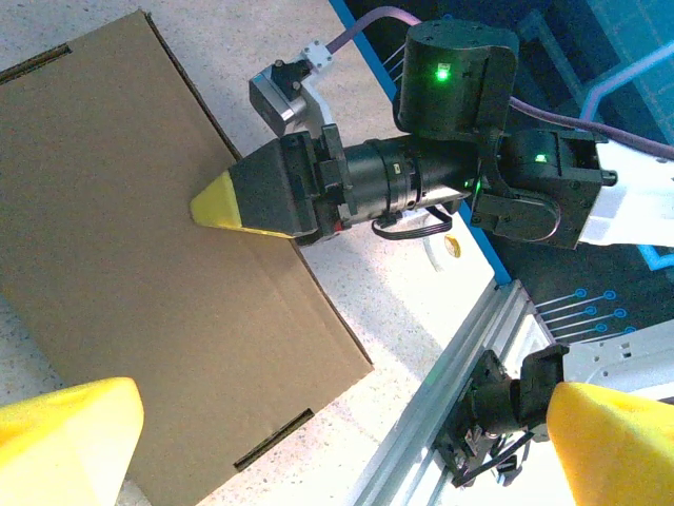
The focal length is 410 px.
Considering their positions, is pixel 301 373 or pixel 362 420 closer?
pixel 301 373

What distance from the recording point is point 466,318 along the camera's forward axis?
0.61m

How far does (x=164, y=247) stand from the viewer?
25.6 centimetres

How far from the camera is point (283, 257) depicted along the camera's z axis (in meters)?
0.27

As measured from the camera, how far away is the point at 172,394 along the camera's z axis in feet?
0.83

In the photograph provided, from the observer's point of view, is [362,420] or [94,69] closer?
[94,69]

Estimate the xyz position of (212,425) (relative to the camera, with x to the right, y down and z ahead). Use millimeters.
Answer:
(-78, 108, 255)

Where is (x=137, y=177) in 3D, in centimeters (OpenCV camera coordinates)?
(-12.5, -4.7, 25.5)

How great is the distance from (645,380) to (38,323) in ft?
1.60

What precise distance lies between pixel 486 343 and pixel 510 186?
410 mm

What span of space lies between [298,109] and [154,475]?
25.7 cm

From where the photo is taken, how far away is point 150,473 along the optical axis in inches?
9.72

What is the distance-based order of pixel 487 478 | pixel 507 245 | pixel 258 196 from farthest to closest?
pixel 507 245
pixel 487 478
pixel 258 196

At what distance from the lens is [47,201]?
9.61 inches

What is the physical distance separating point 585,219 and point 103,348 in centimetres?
31.9

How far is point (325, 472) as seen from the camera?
0.37 meters

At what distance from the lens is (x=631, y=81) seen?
572 mm
